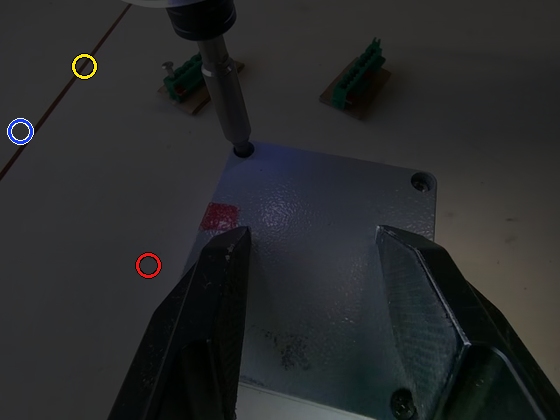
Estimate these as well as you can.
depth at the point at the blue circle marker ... 0.20 metres.
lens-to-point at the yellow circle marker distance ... 0.23 metres.
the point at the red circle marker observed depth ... 0.16 metres.
